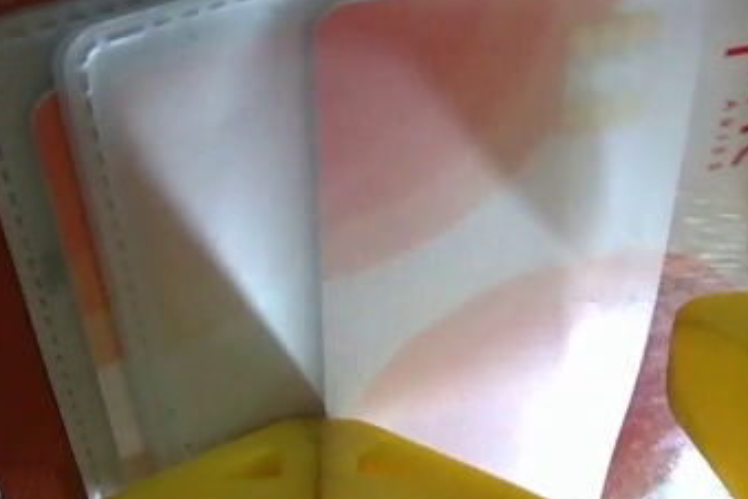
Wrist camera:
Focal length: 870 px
If the image were mirrored left-to-right, which side would the orange-marked card at column 78, row 239 be on relative to the pocket at column 548, row 213, left or right? right
As a shutter curtain closes across the frame starting from the right, which is hidden last, the orange-marked card at column 78, row 239 or the pocket at column 548, row 213? the orange-marked card
